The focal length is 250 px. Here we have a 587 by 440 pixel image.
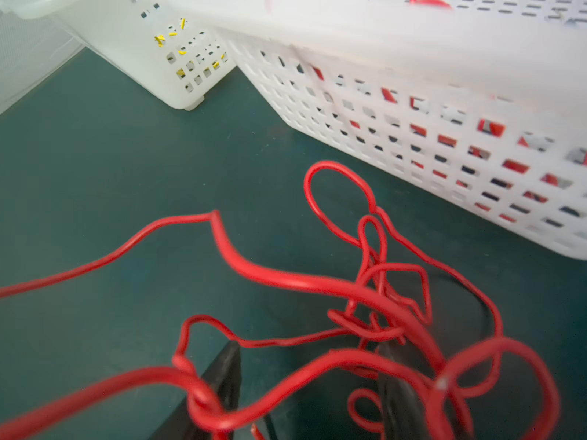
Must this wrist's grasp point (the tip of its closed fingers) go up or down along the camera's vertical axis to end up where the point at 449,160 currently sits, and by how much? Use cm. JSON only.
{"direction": "up", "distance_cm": 7.1}

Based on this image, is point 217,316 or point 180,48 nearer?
point 217,316

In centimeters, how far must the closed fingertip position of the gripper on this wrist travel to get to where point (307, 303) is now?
4.1

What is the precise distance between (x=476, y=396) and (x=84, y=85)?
48.5cm

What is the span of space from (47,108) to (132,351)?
0.352 meters

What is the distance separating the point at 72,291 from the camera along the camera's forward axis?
0.612ft

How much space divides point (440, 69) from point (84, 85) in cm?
43.6

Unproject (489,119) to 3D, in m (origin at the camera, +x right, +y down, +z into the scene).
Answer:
(0.059, -0.028, 0.071)

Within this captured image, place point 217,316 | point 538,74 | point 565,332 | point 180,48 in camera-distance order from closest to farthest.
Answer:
point 538,74 → point 565,332 → point 217,316 → point 180,48

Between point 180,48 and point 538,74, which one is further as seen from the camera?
point 180,48

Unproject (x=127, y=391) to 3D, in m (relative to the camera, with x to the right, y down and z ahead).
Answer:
(-0.090, 0.088, 0.143)

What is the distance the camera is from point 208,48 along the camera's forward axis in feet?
0.701

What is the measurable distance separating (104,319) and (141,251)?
44mm

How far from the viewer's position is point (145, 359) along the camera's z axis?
149 mm

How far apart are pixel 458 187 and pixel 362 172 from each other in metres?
0.060

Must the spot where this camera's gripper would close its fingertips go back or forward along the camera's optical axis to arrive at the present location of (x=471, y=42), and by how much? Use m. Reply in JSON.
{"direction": "back", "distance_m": 0.042}

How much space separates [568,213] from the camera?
0.085m

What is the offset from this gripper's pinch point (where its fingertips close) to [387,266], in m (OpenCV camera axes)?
(0.044, -0.026, 0.030)

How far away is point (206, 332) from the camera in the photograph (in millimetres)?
145

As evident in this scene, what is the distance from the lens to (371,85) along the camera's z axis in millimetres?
91

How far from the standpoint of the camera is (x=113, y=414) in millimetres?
140

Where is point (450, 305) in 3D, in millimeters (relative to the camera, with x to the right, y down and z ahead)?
(76, 38, 116)

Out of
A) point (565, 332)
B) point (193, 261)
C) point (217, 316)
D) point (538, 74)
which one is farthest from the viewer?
point (193, 261)

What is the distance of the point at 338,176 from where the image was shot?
6.50 inches

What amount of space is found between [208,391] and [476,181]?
0.122 meters

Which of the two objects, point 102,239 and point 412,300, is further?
point 102,239

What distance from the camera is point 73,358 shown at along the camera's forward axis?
0.534ft
